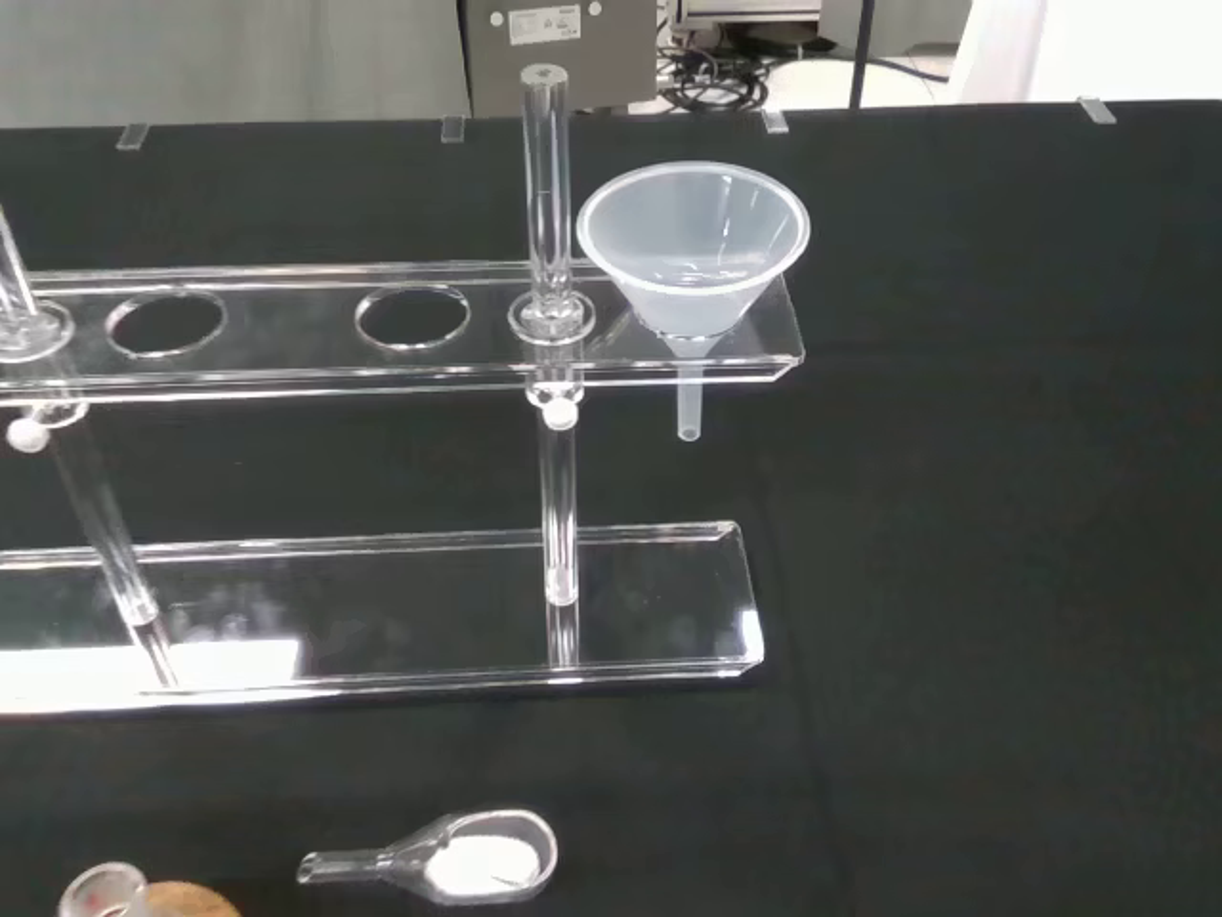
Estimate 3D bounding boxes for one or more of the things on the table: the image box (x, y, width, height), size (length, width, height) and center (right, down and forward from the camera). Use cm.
- clear plastic scoop: [298, 810, 260, 96], [10.6, 3.1, 1.9], [-7.6, 16.8, 48.3] cm

